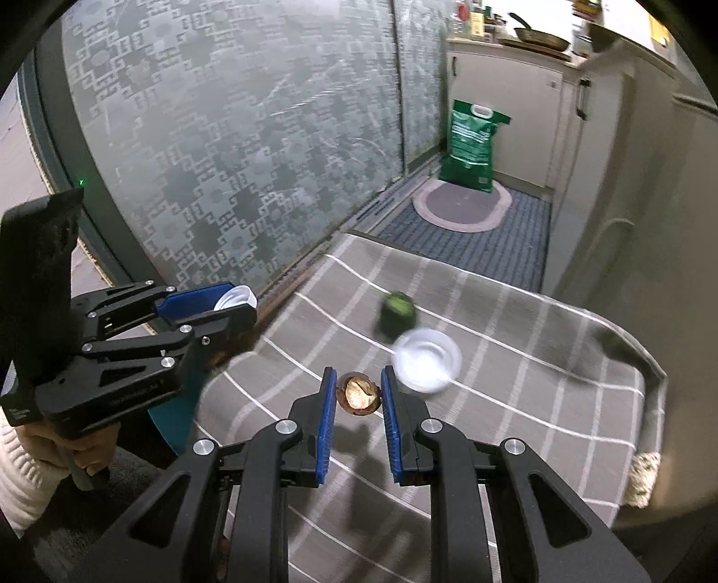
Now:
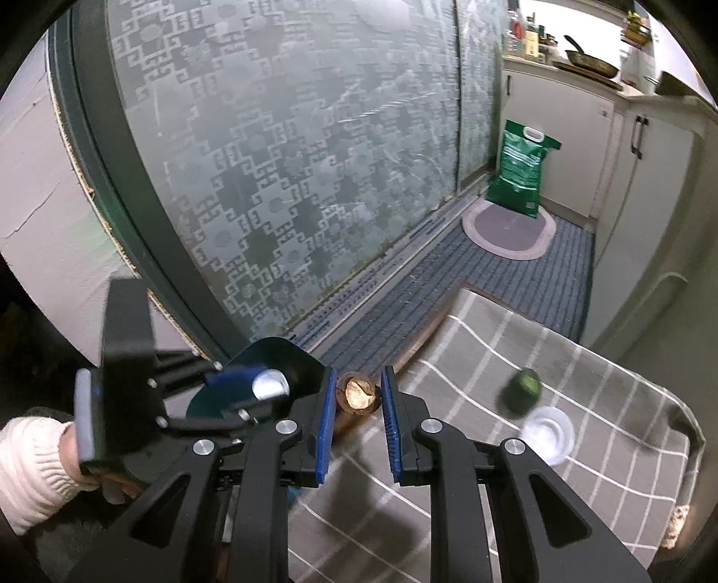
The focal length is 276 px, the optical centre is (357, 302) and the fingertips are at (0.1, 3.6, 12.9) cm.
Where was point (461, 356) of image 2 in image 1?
[335, 288]
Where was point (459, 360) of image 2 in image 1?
[332, 291]
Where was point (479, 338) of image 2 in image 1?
[355, 272]
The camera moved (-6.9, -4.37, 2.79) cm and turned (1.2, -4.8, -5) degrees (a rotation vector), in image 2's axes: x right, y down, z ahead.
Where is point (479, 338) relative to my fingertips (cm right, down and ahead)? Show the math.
Same point in image 1: (355, 272)
Lens distortion: too large to triangulate
Estimated depth ≈ 18.3 cm
Right of the camera ≈ 8.7 cm
Down from the camera ≈ 2.6 cm
Offset = (right, down, depth) - fingertips = (8.7, 2.6, 18.3) - (0.1, 3.6, 12.9) = (8.6, -1.0, 5.4) cm
Would the fingertips close on that exact spot? no
